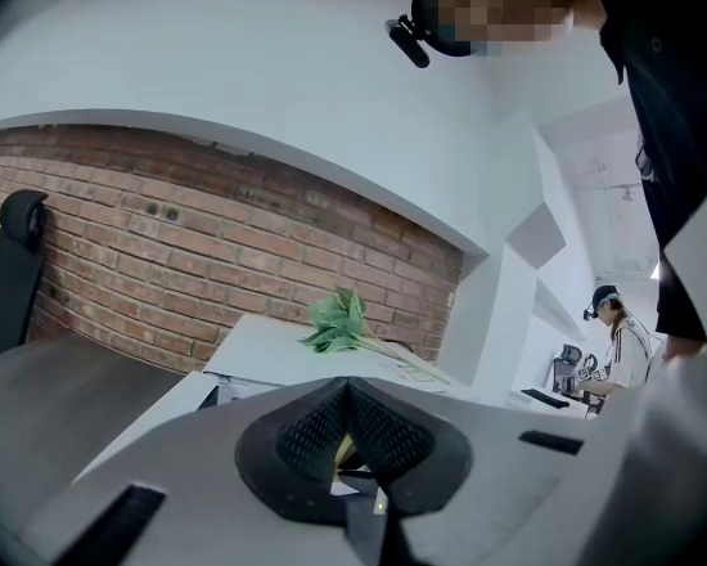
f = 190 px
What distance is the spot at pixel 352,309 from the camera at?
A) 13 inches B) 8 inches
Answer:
A
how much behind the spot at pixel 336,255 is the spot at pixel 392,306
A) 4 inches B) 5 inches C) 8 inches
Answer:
A
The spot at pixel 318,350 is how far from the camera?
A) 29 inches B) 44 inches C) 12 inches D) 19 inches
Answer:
C
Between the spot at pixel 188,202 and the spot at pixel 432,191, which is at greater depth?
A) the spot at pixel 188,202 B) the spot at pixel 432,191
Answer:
B
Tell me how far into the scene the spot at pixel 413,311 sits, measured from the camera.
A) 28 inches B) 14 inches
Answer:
A
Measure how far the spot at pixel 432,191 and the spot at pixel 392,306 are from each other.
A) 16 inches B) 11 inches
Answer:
A
